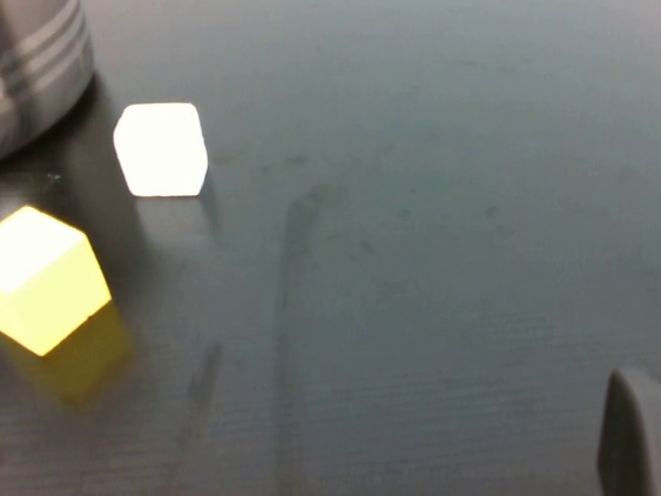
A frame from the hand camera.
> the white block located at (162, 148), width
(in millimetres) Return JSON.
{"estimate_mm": 45}
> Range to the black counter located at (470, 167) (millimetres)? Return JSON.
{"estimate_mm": 392}
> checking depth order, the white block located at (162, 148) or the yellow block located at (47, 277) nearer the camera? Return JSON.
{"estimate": "yellow block"}
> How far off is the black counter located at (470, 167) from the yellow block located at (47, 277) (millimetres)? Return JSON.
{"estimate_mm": 218}
